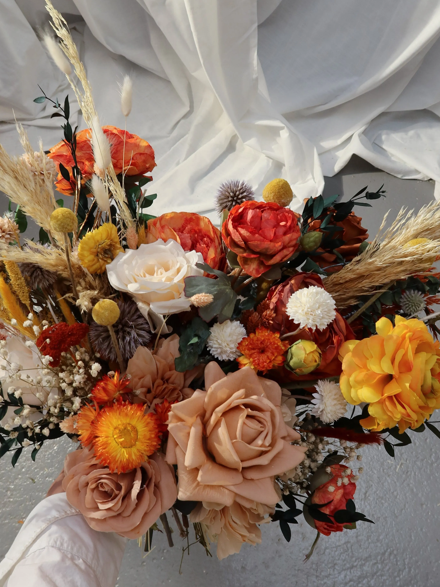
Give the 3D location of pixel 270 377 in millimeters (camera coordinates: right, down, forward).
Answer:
(68, 113, 651)

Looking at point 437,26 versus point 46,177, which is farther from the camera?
point 437,26

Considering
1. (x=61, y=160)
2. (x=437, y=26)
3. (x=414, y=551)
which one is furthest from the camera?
(x=437, y=26)

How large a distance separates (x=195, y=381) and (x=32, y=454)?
23cm

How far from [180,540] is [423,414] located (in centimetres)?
72

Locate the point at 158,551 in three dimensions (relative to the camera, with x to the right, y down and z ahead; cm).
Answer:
(-13, 56, 103)

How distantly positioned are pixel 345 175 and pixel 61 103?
1229 millimetres

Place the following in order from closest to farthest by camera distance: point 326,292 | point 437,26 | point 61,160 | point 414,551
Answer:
point 326,292
point 61,160
point 414,551
point 437,26

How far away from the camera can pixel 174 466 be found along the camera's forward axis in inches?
25.6

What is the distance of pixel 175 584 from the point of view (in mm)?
995

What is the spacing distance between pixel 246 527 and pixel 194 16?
1.60m

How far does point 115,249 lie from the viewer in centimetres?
59

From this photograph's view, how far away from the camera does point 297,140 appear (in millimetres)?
1840

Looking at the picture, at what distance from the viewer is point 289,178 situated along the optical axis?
1.85m

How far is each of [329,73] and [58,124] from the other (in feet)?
3.69

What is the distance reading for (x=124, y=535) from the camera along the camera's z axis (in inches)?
22.9

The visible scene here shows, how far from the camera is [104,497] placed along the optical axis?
57 cm

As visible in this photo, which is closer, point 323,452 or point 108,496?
point 108,496

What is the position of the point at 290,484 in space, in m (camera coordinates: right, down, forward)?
(0.10, 0.27, 0.68)

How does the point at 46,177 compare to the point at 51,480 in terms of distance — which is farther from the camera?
the point at 51,480

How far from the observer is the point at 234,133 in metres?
1.97

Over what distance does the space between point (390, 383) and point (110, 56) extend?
212 cm

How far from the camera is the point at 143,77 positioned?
84.1 inches
